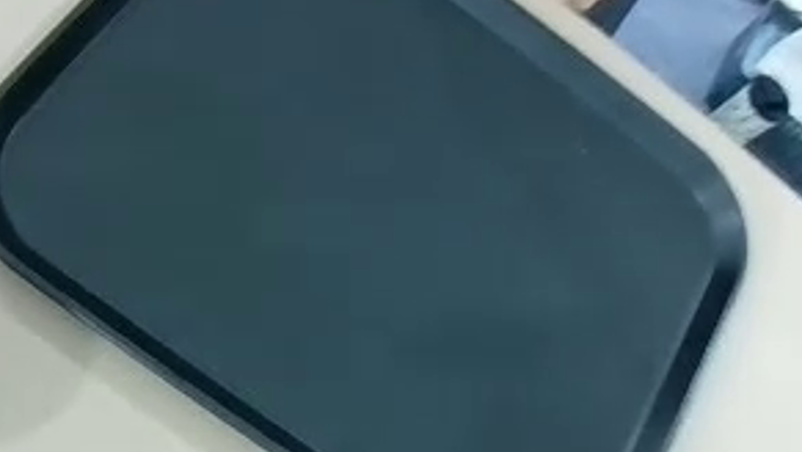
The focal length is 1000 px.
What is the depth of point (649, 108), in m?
0.506
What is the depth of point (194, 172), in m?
0.432
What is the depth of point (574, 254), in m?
0.486
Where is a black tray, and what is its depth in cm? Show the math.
Location: (299, 161)
Endpoints: (82, 8), (674, 422)
Apparent span = sqrt((674 - 82)^2 + (422 - 8)^2) = 722 px
Physical span ≈ 34.1 cm
Distance = focal length * physical span / apparent span = 1000 * 34.1 / 722 = 47.2 cm
